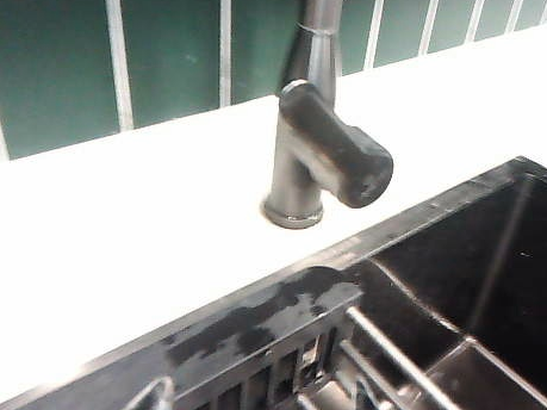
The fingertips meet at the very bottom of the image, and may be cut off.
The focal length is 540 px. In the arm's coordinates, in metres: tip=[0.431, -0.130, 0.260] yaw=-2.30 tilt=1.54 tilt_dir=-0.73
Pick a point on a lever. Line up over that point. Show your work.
Lever: pixel (334, 153)
Where the gripper would land: below the picture
Gap right in the picture ~ 0.020 m
Gap up in the picture ~ 0.199 m
Picture right, in the arm's axes = (cos(yaw), sin(yaw)) = (cos(-2.30), sin(-2.30)) = (-0.666, -0.746)
Picture up, in the arm's axes = (-sin(yaw), cos(yaw)) = (0.746, -0.666)
Move = gap right * picture right + gap up * picture up = 0.020 * (-0.666, -0.746) + 0.199 * (0.746, -0.666) = (0.135, -0.147) m
Target = tip + move = (0.431, -0.130) + (0.135, -0.147) = (0.566, -0.277) m
Length of the move = sqrt(0.135**2 + (-0.147)**2) = 0.200 m
Lined up before the move (within 0.02 m)? 0.200 >= 0.02, so no
